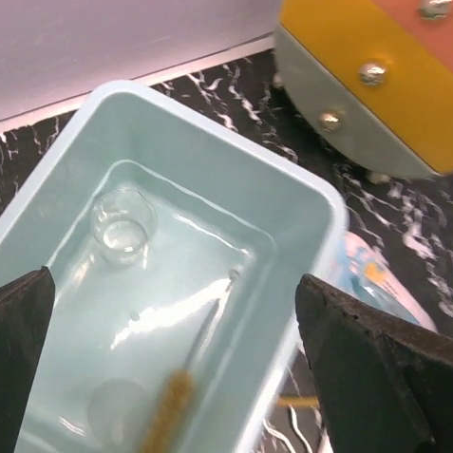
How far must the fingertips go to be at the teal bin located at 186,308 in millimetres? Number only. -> 266
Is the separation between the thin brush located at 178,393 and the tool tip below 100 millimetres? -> No.
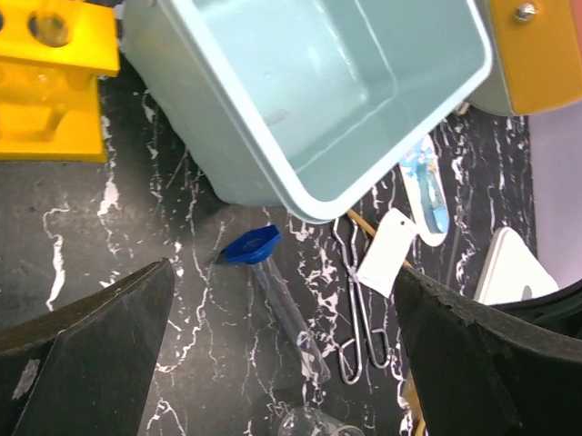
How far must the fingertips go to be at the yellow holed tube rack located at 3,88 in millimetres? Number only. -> 249
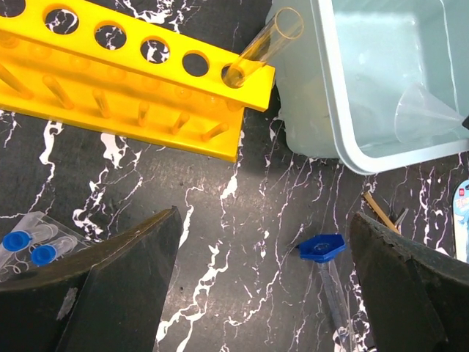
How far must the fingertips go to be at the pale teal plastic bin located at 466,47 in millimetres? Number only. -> 412
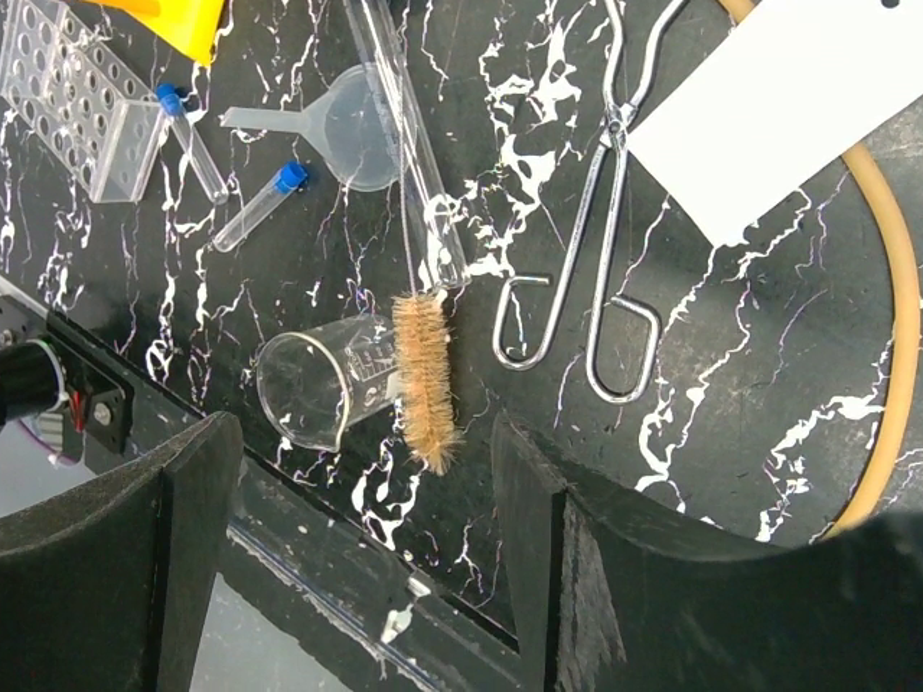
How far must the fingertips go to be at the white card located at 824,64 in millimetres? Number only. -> 203
